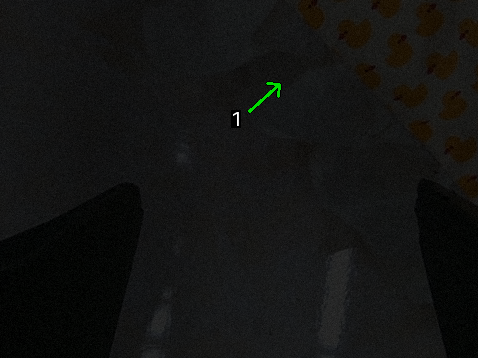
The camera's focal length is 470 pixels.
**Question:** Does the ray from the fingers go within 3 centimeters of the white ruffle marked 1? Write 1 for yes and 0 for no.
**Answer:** 0

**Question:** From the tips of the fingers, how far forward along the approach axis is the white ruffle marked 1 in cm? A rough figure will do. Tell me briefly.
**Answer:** It's 11 centimeters.

